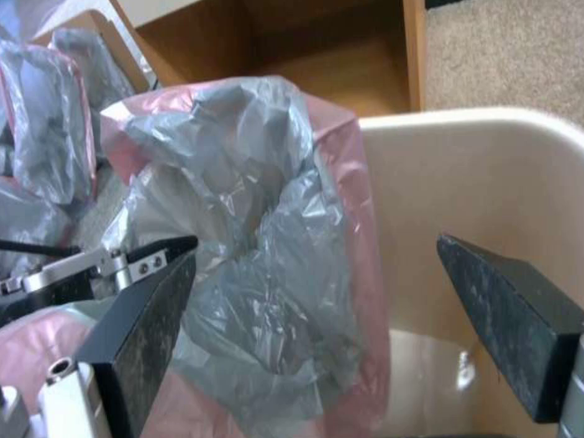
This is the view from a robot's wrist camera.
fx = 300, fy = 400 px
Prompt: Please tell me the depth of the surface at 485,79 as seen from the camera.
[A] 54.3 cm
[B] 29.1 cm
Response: A

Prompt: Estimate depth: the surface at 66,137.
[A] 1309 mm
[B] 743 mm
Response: B

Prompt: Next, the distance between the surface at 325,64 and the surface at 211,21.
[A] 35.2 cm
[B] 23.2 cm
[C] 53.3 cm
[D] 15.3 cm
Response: B

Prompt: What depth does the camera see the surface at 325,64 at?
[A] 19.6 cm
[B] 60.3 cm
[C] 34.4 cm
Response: B

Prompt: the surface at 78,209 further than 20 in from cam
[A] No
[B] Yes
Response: B

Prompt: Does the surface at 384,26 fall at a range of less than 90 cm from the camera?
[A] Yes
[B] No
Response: A

